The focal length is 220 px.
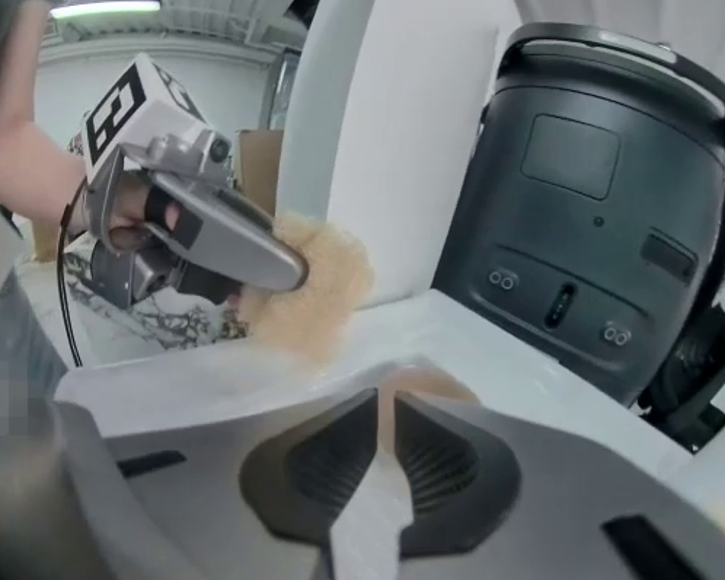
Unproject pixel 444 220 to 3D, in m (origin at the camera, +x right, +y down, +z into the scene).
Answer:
(0.137, -0.118, 0.345)

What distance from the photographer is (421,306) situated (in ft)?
1.06

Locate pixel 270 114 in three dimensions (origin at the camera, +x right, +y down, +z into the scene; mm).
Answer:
(-876, -1561, 1615)

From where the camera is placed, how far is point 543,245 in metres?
0.29

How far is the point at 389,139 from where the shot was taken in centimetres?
21.9

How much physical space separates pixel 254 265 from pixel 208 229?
3.1 cm

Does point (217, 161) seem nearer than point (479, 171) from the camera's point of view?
Yes

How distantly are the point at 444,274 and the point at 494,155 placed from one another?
261 mm

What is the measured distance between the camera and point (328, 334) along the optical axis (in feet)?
0.51

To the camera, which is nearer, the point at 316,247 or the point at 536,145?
the point at 316,247

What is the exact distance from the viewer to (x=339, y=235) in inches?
5.23

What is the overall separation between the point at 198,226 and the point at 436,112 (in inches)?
11.67

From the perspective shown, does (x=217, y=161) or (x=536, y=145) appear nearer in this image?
(x=217, y=161)

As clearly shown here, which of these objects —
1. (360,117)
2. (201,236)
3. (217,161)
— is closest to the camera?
(201,236)

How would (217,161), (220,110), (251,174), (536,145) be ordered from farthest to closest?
(220,110), (251,174), (536,145), (217,161)

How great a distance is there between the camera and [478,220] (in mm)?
374

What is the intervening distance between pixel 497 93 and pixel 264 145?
0.89m

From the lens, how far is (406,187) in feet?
0.88

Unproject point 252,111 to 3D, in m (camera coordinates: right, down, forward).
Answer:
(-1.099, -1.678, 1.666)

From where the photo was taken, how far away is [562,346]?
291 millimetres

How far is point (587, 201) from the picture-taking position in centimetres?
22.5

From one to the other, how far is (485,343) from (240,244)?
0.28m

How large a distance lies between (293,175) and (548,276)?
0.44m
